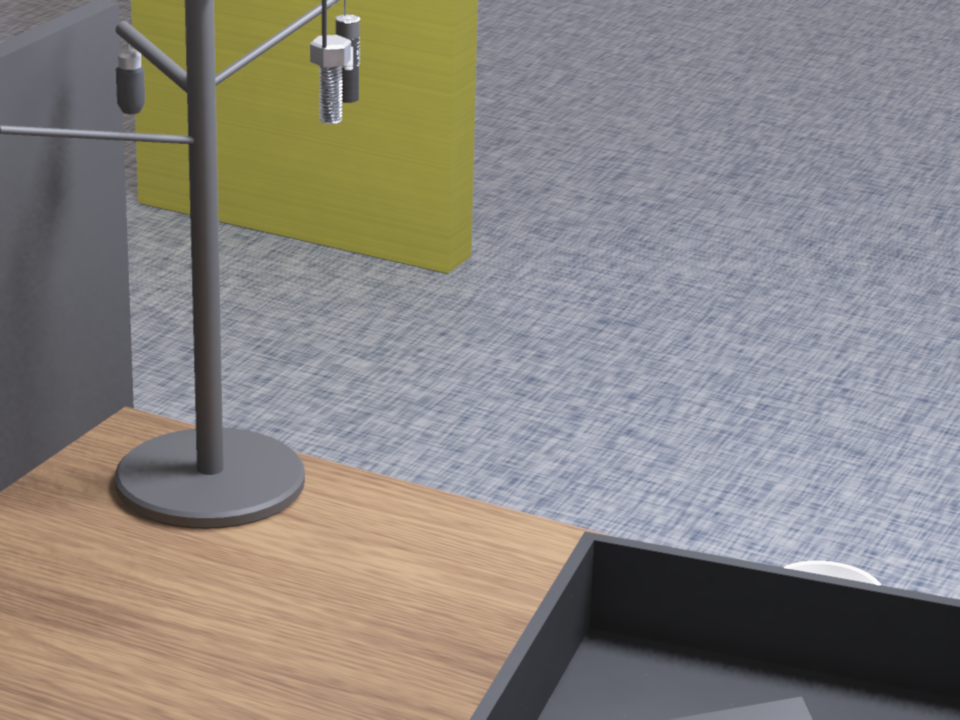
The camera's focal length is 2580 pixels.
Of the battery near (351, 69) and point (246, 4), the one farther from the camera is point (246, 4).
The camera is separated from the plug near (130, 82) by 1.93 m.
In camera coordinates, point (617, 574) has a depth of 1.81 m.
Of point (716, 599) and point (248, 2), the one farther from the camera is point (248, 2).
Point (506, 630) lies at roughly 1.84 m from the camera.
